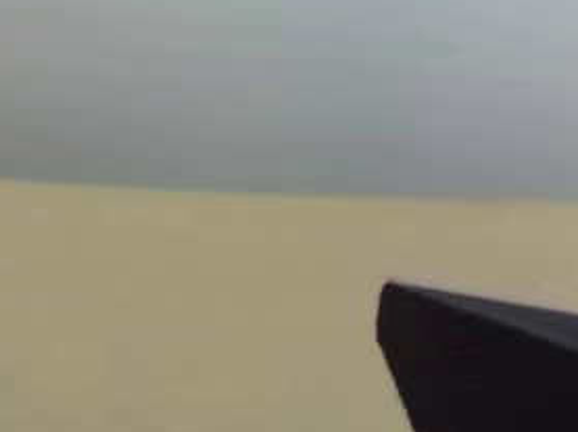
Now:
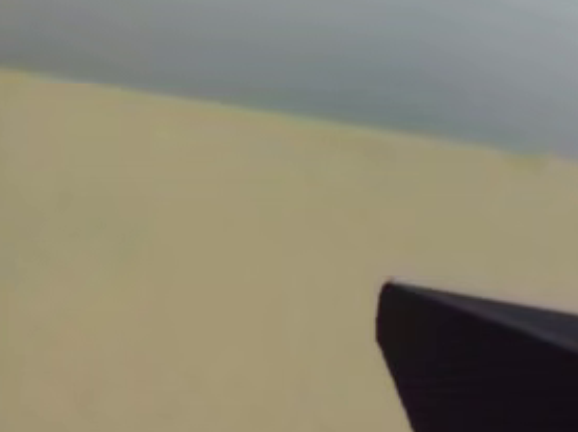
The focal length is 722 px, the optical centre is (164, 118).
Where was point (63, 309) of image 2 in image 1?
[32, 355]
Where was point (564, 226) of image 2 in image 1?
[532, 250]
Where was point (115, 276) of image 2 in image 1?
[83, 325]
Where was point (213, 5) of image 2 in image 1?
[155, 105]
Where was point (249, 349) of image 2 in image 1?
[230, 375]
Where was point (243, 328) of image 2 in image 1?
[221, 359]
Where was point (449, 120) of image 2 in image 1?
[401, 193]
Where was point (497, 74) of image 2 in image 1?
[441, 140]
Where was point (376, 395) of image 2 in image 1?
[372, 402]
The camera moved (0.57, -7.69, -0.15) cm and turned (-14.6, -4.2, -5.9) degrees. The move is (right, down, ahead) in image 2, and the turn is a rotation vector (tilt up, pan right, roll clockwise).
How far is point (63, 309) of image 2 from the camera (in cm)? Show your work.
Match in image 1: (32, 355)
Lens distortion: too large to triangulate
Depth ~ 35.9 cm
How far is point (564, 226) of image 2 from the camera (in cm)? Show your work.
Match in image 1: (532, 250)
Lens distortion: too large to triangulate
Depth ~ 49.0 cm
